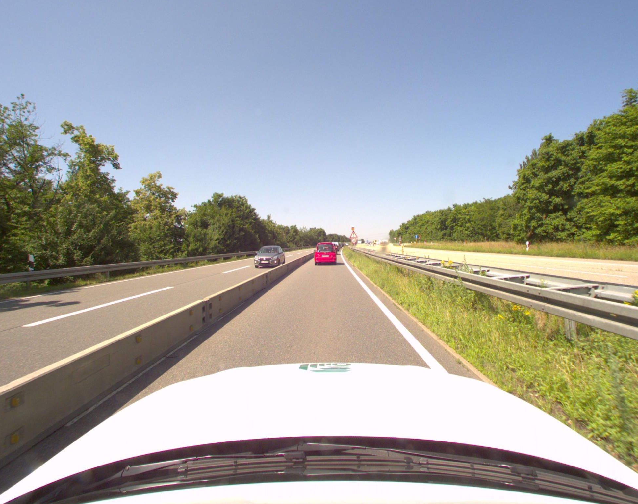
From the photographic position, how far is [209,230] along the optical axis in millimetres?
38945

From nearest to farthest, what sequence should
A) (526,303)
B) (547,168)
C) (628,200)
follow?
1. (526,303)
2. (628,200)
3. (547,168)

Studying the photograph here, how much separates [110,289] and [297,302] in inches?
307

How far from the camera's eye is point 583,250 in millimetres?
18118

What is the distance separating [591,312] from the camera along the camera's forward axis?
3251 millimetres

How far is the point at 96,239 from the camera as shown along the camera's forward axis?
60.6 ft

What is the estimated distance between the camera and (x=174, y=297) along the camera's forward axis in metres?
9.68

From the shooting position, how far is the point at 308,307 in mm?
7783

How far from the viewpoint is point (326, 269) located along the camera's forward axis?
64.2ft

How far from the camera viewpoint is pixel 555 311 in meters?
3.74

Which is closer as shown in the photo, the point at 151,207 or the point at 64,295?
the point at 64,295

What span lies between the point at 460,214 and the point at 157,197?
66.6m

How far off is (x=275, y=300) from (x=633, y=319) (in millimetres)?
7328

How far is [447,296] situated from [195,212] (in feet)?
144

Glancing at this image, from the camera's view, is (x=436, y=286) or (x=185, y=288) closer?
(x=436, y=286)

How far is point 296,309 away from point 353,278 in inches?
270

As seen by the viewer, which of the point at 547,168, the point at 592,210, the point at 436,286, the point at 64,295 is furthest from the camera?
the point at 547,168

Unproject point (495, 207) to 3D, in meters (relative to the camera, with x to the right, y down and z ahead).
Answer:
(38.18, -9.58, 68.95)

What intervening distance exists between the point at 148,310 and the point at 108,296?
360 centimetres

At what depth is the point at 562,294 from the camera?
11.6 feet

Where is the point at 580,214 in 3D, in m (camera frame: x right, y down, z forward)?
(23.80, -3.41, 28.92)

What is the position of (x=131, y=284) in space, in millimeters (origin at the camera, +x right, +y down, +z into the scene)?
(-8039, 1350, 13727)

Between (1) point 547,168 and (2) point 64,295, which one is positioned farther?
(1) point 547,168
